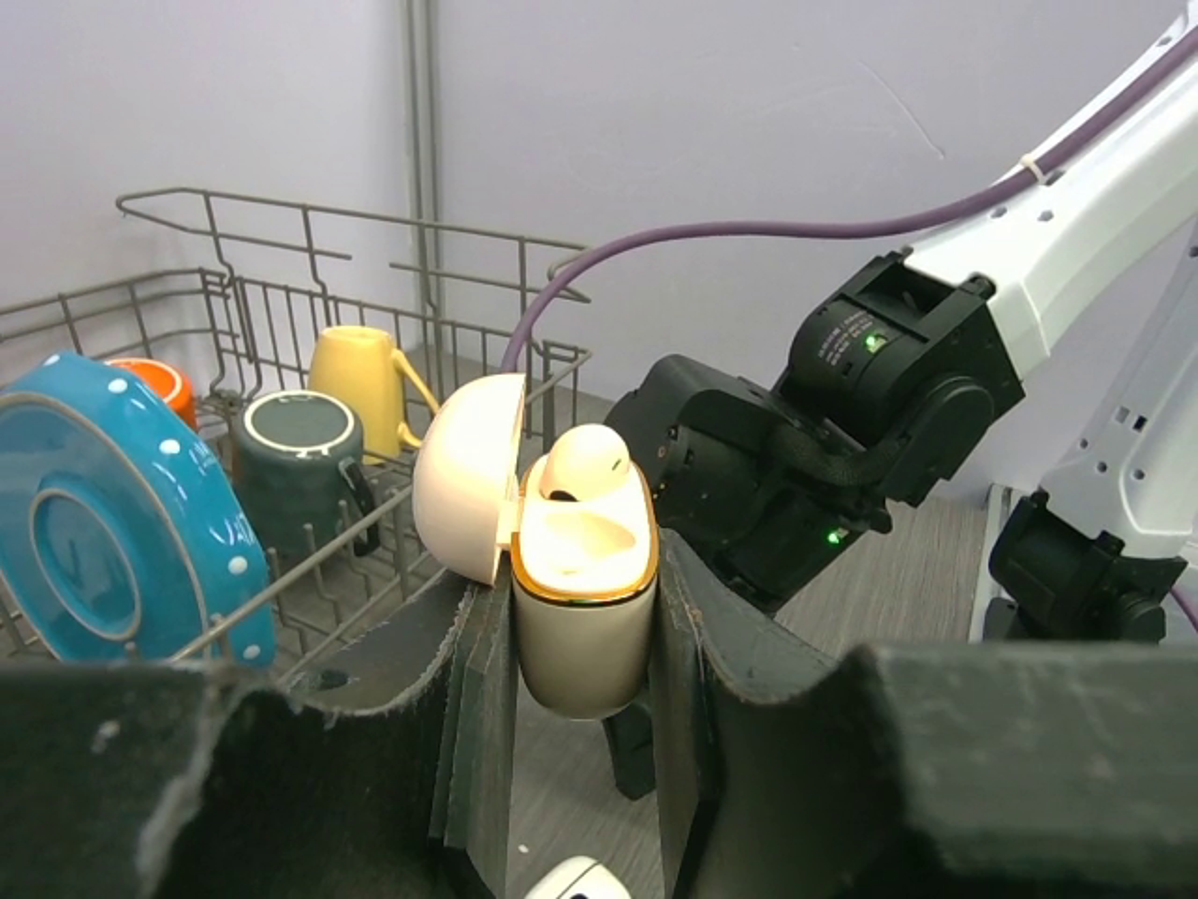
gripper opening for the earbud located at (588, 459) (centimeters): 1.3
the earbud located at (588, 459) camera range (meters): 0.117
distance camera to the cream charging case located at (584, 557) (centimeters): 10.8
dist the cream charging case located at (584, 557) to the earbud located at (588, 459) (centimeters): 1.7
